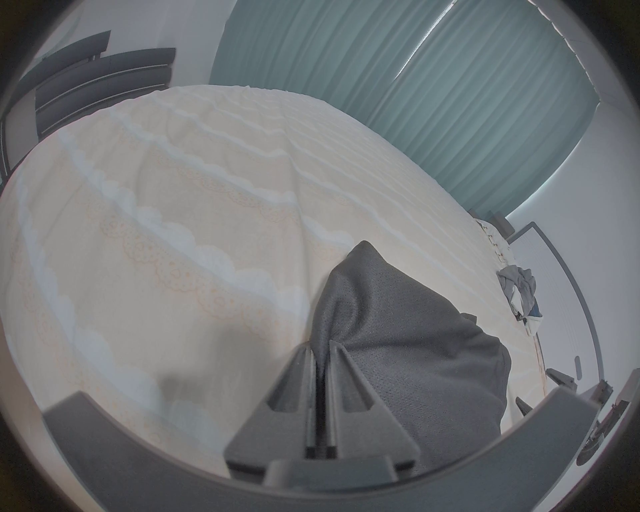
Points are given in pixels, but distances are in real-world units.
Euclidean distance the spot at pixel [176, 209] to the spot at pixel [288, 290] ... 94 millimetres
camera range to the spot at pixel [282, 236] ... 122 millimetres
camera-to-spot at pixel [223, 235] distance ... 103 millimetres
